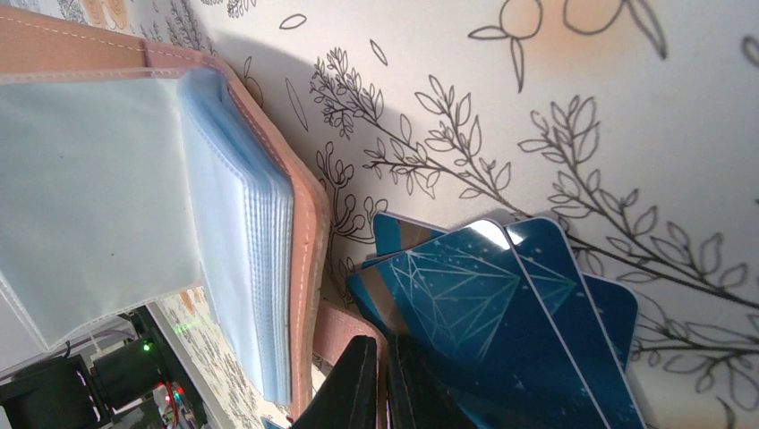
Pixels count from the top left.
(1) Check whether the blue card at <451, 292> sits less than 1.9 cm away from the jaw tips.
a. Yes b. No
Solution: b
